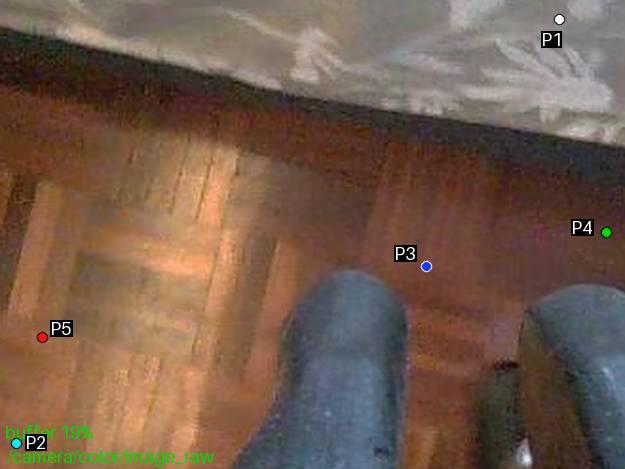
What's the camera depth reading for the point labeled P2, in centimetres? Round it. 74
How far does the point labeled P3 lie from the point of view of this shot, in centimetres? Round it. 67
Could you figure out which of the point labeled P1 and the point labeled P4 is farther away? point labeled P4
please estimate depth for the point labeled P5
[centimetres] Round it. 74
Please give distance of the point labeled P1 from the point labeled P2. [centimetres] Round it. 63
